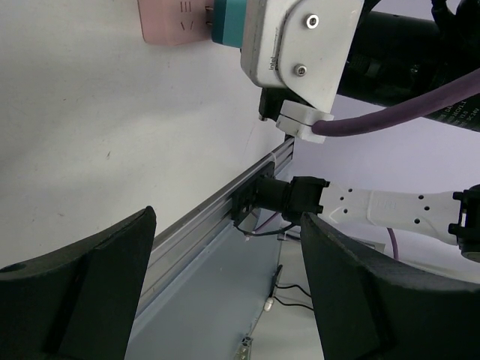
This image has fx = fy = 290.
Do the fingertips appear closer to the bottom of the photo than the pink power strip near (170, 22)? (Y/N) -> Y.
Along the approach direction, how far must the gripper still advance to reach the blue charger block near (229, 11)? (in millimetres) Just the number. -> 197
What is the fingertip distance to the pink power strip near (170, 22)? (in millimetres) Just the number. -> 175
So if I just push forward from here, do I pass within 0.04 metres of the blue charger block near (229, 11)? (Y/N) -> Y.
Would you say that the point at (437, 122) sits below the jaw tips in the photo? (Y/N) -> N.
